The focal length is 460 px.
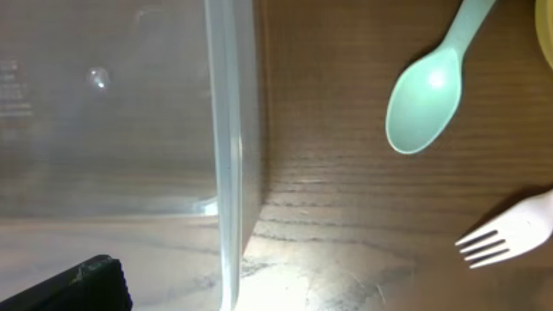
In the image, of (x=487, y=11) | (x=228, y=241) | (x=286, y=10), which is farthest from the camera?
(x=228, y=241)

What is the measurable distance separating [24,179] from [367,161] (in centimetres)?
19.4

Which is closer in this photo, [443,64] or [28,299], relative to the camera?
[28,299]

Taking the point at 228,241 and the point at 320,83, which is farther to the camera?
the point at 228,241

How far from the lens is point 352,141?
0.794 ft

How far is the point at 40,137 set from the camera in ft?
0.90

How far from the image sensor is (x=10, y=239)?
0.29m

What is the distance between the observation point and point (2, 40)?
26.6 centimetres

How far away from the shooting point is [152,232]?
0.27 meters

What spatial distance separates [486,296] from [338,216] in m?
0.09

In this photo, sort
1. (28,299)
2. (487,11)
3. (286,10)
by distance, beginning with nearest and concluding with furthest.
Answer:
1. (28,299)
2. (487,11)
3. (286,10)

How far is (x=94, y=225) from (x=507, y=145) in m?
0.23

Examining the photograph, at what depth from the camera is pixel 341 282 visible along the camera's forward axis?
25.9 centimetres

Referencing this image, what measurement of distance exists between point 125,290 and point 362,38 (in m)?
0.17

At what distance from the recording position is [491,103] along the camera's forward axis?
0.22 meters

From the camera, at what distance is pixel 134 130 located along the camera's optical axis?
26.2cm

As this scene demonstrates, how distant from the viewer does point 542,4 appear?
0.18 metres

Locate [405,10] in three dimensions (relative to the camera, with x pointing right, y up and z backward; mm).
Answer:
(66, 74, -224)

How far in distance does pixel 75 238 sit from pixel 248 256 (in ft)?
0.33

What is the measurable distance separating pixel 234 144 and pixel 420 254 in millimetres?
119

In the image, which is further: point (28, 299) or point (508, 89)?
point (508, 89)

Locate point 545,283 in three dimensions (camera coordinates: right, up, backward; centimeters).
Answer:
(14.8, -7.1, -23.7)

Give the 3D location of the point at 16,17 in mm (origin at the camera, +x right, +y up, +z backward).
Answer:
(-139, 75, -262)
